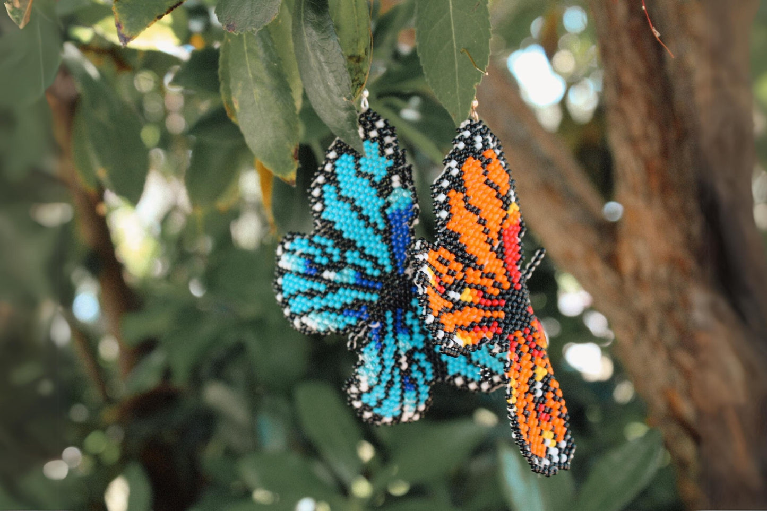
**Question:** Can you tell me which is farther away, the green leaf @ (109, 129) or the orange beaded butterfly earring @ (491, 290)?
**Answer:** the green leaf

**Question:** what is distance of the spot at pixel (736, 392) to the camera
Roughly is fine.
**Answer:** 28 cm

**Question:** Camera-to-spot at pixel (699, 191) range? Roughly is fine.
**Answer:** 28 cm

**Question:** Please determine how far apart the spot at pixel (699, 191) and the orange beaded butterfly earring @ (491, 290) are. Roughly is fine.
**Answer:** 12 cm

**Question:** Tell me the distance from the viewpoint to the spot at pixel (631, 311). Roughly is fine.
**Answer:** 29 cm

